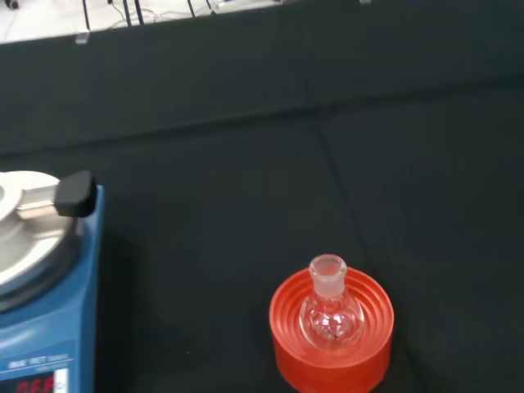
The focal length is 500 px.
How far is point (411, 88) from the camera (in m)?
0.678
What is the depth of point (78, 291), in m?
0.408
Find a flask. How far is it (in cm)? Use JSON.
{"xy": [329, 314], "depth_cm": 37.4}
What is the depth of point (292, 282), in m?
0.407
